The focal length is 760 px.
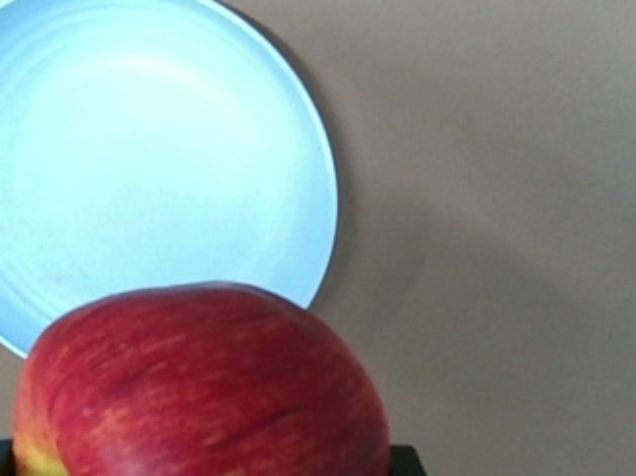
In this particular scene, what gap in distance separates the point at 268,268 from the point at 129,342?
0.776 feet

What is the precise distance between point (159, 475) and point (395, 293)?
271 mm

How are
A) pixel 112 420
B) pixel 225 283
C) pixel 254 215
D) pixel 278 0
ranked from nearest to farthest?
pixel 112 420 < pixel 225 283 < pixel 278 0 < pixel 254 215

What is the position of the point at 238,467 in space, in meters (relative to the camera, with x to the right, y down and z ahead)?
(-0.012, 0.034, 0.113)

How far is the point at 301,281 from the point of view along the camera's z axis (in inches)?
14.05

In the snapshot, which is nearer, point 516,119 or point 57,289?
point 516,119

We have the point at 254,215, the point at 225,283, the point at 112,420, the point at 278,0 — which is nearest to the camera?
the point at 112,420

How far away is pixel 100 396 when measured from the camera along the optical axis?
12.1 centimetres

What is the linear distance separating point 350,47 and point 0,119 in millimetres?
167

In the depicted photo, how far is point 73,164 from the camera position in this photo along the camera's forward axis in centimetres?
35.3

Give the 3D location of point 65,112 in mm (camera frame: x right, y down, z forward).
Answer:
(-119, -59, 344)

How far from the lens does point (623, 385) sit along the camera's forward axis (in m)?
0.386

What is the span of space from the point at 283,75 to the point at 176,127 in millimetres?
58

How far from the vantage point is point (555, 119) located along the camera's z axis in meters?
0.343

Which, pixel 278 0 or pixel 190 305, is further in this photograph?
pixel 278 0

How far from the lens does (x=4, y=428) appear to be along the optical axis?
416 millimetres

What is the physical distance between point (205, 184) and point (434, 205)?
4.21 inches

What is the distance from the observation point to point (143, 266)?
0.369m

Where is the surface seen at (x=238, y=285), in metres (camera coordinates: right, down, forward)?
(-0.016, 0.009, 0.147)

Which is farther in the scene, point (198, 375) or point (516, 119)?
point (516, 119)

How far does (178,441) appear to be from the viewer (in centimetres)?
11.4

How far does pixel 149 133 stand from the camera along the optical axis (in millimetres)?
347

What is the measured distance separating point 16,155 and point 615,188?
27.9cm
